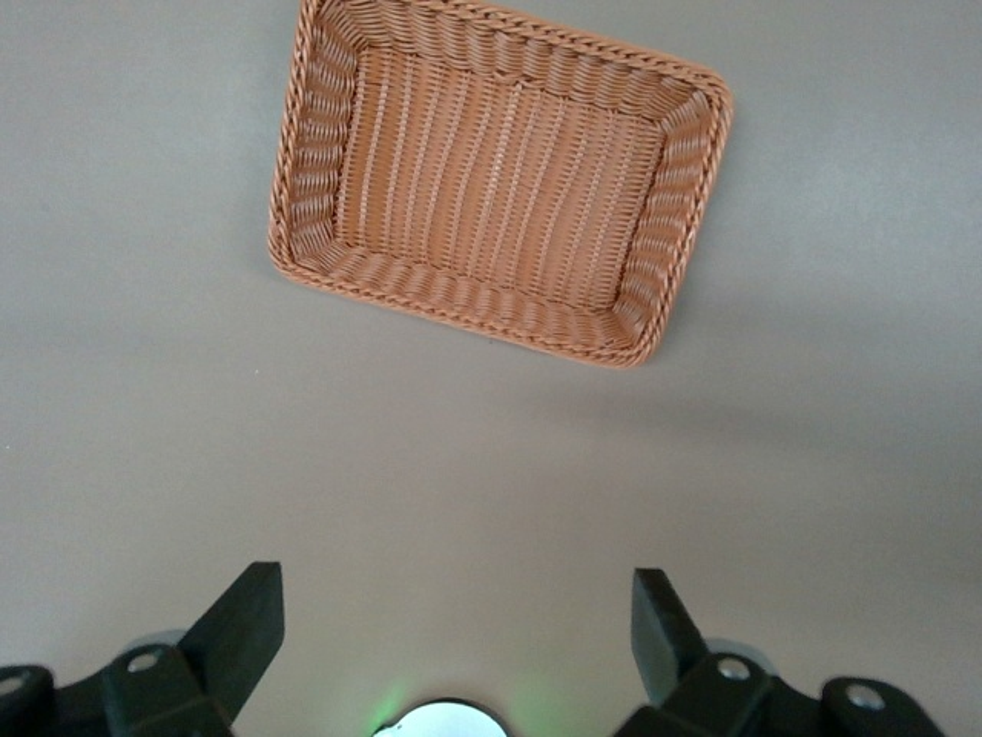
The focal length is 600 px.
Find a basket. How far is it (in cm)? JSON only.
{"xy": [496, 172], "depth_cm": 53.4}
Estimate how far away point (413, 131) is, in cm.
52.8
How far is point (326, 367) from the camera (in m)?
0.59
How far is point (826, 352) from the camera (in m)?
0.57
